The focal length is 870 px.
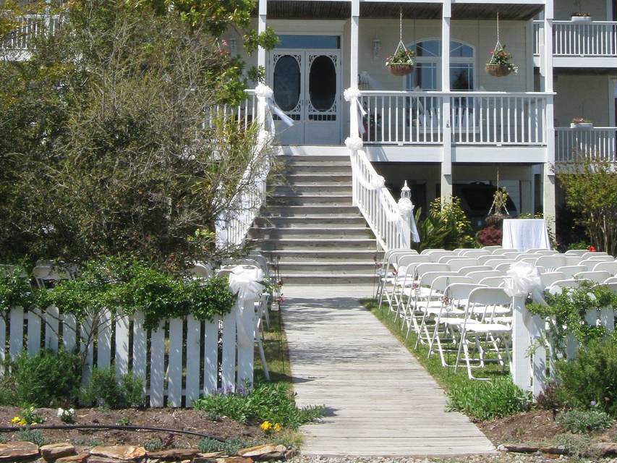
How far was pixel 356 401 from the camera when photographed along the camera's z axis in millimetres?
7054

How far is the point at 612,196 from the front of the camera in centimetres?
1654

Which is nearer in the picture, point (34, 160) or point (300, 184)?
point (34, 160)

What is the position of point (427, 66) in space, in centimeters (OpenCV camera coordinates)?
(284, -392, 2073)

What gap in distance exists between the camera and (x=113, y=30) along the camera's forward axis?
9856mm

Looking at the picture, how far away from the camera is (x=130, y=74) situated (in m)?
9.32

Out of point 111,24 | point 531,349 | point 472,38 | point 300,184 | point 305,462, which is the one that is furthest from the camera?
point 472,38

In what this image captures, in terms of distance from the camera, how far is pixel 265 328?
1028 cm

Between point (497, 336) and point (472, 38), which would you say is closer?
point (497, 336)

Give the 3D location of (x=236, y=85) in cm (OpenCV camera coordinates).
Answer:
(-99, -202, 1198)

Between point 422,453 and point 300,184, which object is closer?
point 422,453

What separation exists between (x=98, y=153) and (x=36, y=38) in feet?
7.79

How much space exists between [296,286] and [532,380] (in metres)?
7.82

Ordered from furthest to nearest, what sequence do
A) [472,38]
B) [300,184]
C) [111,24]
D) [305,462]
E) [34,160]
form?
1. [472,38]
2. [300,184]
3. [111,24]
4. [34,160]
5. [305,462]

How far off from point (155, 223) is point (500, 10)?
1396cm

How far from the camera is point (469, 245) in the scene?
16840 mm

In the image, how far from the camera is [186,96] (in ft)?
27.4

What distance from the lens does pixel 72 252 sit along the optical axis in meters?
7.88

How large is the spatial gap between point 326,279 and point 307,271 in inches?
17.0

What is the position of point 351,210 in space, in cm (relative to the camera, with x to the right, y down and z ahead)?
(81, -39, 1627)

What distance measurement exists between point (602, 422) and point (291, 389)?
2490 millimetres

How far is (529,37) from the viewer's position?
67.6 feet

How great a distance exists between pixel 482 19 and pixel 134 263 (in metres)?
15.4
